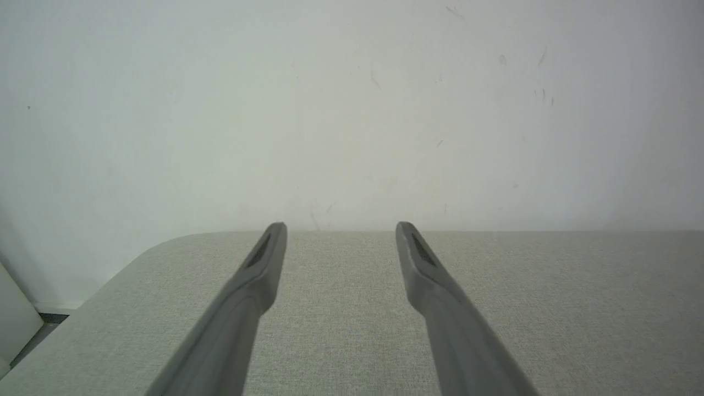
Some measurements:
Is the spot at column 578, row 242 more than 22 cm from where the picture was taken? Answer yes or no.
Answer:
yes
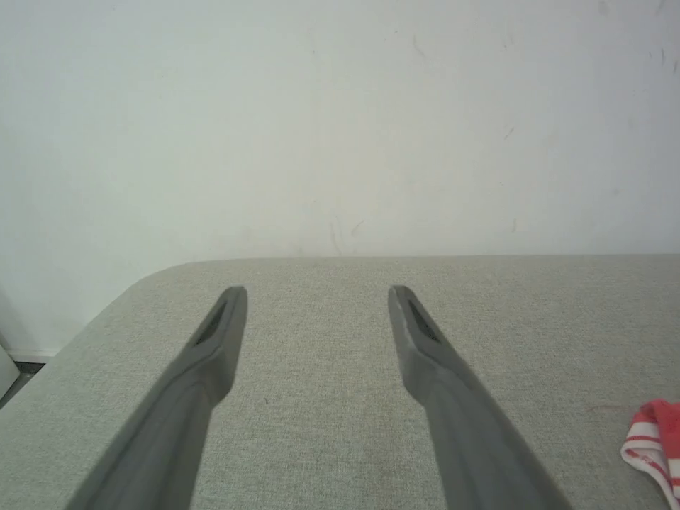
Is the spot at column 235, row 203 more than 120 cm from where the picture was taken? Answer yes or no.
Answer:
no
